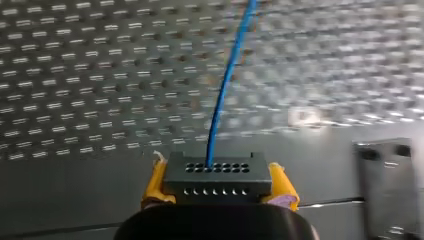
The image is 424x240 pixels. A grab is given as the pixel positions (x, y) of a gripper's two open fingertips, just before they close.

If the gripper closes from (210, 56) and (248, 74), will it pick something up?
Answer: Yes

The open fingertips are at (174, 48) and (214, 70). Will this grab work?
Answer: No

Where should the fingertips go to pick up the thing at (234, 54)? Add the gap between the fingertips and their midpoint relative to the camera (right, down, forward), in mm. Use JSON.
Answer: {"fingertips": [[203, 53], [255, 78]], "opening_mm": 46, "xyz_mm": [13, -49, 240]}

